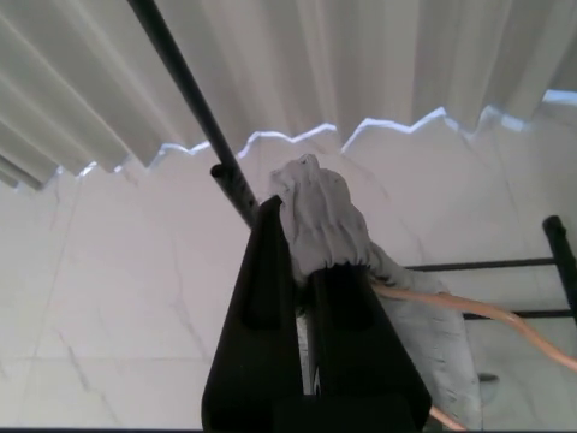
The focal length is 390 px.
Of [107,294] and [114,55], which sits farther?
[107,294]

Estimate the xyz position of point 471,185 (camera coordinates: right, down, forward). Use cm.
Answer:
(58.0, -9.7, 127.8)

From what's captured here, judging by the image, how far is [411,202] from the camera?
1.29 metres

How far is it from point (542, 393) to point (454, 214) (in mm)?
520

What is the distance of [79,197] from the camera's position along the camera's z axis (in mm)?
1568

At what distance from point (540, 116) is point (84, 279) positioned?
1.69 metres

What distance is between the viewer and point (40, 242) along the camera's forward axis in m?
1.51

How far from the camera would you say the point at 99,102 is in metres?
1.27

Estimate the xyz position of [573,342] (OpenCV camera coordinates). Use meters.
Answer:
(0.726, 0.321, 1.040)

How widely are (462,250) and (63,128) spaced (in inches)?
55.35

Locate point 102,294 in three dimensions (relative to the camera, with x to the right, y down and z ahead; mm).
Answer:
(-675, 283, 1357)

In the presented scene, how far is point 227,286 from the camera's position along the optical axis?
1274 millimetres

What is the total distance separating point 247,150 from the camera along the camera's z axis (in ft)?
4.93

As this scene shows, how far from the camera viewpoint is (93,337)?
4.228ft

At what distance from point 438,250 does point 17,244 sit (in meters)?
1.61

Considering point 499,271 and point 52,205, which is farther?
point 52,205

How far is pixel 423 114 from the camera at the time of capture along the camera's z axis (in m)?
1.38

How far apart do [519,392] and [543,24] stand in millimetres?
946

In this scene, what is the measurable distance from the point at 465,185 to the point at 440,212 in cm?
12.5

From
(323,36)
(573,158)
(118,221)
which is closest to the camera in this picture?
(323,36)

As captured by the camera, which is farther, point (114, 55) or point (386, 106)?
point (386, 106)

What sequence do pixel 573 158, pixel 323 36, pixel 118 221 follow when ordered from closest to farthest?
pixel 323 36 < pixel 573 158 < pixel 118 221

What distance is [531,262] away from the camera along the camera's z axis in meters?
1.13
